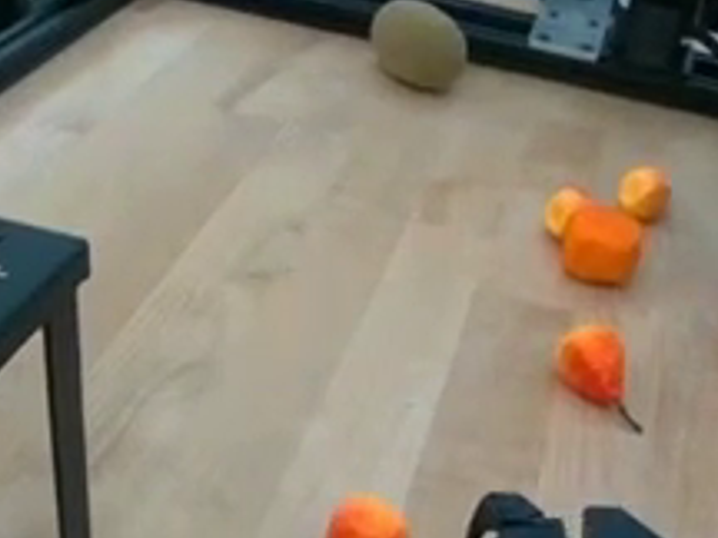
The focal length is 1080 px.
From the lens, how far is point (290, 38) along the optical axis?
769mm

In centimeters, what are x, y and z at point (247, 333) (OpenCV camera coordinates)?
(-4.7, 2.9, 48.2)

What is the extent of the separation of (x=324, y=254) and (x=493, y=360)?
109mm

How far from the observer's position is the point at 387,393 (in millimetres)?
457

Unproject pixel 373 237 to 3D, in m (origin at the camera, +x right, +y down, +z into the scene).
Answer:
(0.010, -0.015, 0.560)

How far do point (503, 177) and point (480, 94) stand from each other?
0.11 metres

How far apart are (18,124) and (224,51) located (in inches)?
6.53

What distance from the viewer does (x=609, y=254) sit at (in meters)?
0.53

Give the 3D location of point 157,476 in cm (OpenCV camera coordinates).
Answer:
(-7.3, 7.8, 40.3)

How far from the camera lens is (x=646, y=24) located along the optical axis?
74.7cm

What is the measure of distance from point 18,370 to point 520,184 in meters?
0.31

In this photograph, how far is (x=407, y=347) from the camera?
48.5 cm

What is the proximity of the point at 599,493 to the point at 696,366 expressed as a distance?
10.9cm

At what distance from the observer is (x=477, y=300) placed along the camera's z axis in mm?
522

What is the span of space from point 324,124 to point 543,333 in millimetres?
227

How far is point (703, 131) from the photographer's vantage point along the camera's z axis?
2.355 feet

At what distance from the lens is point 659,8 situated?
29.11 inches

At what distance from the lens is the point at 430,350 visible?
48.5cm
